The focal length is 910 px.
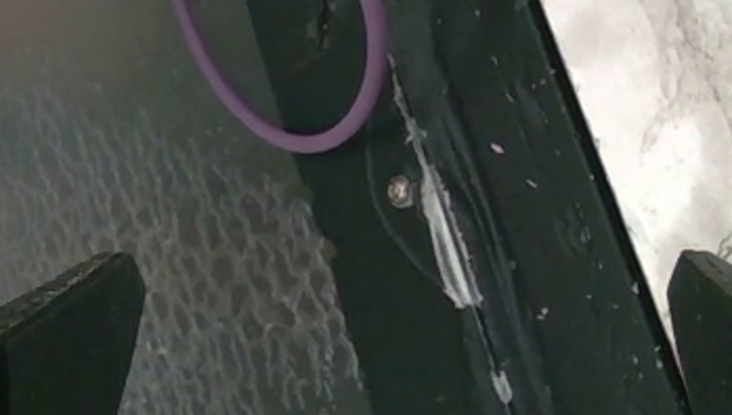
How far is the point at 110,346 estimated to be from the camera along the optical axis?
0.14 m

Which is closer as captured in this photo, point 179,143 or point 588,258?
point 588,258

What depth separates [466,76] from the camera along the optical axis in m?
0.33

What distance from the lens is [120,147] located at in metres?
0.47

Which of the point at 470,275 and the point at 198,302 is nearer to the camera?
the point at 470,275

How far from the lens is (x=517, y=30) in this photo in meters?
0.32

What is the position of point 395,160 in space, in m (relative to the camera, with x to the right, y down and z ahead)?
(0.012, -0.018, 0.351)

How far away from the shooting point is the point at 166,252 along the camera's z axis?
1.459ft

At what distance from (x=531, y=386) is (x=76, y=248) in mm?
275

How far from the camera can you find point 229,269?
417mm

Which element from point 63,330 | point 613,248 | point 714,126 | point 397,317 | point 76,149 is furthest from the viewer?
point 76,149

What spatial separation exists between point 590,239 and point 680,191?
0.118 ft

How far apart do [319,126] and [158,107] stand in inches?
4.18

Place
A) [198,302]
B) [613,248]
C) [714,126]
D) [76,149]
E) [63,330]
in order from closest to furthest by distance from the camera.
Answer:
[63,330] < [714,126] < [613,248] < [198,302] < [76,149]

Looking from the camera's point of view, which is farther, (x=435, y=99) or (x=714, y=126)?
(x=435, y=99)

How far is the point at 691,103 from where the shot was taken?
0.28 m

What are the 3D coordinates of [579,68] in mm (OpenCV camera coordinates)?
(72, -47, 301)

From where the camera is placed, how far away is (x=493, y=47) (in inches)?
12.68

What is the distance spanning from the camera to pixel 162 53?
43.9cm

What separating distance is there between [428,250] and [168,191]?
155 mm

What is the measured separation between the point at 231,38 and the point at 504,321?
0.18 meters

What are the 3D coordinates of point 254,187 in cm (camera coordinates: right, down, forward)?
(-4.8, -0.9, 40.2)

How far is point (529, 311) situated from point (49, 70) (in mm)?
312
